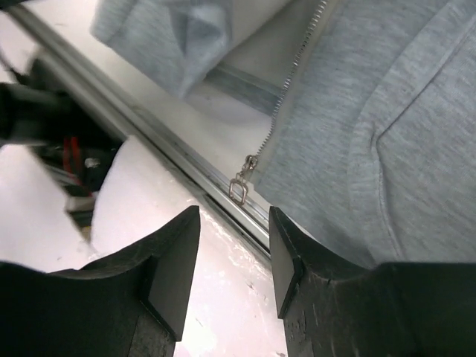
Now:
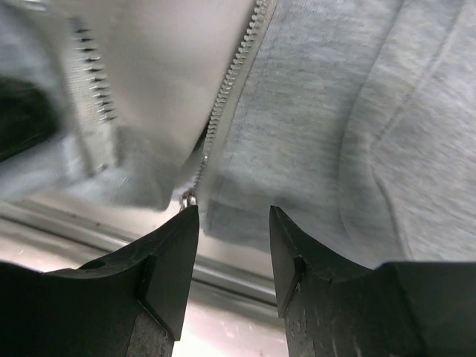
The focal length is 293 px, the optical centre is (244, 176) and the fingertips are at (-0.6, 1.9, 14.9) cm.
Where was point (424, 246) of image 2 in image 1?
[410, 230]
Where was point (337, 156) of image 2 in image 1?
[351, 136]
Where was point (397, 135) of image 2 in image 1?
[400, 127]
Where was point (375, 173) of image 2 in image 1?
[379, 156]
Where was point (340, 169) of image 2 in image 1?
[351, 146]
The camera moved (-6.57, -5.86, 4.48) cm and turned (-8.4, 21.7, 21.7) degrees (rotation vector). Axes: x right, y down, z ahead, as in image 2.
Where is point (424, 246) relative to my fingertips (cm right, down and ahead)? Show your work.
Match in image 1: (410, 230)
Lens distortion: small
Without the rotation = (410, 230) rotated by (8.4, -21.7, -21.7) degrees = (285, 146)
Shift in x = 285 - 424 = -139 px
Pixels from centre = 285 - 244 = 41 px
Depth = (focal length × move right - pixels from centre × move ahead) / shift = (293 × (-6.57) - 41 × 4.48) / (-139) = (-1925.01 - 183.68) / (-139) = -2108.69 / (-139) = 15.2 cm
Right of the camera ≈ 9.5 cm
Down from the camera ≈ 3.7 cm
From the fingertips = (right, down, depth) - fingertips = (9.5, 3.7, 15.2) - (-0.6, 1.9, 14.9) = (10.1, 1.8, 0.3) cm
Is that point where the fingertips would close? no
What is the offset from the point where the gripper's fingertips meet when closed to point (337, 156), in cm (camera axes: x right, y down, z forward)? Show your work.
Match in image 1: (351, 136)
Lens distortion: small
Without the rotation = (351, 136) rotated by (8.4, -21.7, -21.7) degrees = (210, 79)
Shift in x = 210 - 337 = -127 px
Pixels from centre = 210 - 244 = -34 px
Depth = (focal length × move right - pixels from centre × move ahead) / shift = (293 × (-6.57) - (-34) × 4.48) / (-127) = (-1925.01 - (-152.32)) / (-127) = -1772.69 / (-127) = 14.0 cm
Right of the camera = (x - centre x) × depth / focal length = (337 - 244) × 14.0 / 293 = 4.4 cm
Down from the camera = (y - centre y) × depth / focal length = (156 - 176) × 14.0 / 293 = -1.0 cm
From the fingertips = (right, down, depth) - fingertips = (4.4, -1.0, 14.0) - (-0.6, 1.9, 14.9) = (5.0, -2.9, -0.9) cm
Is that point where the fingertips would close? no
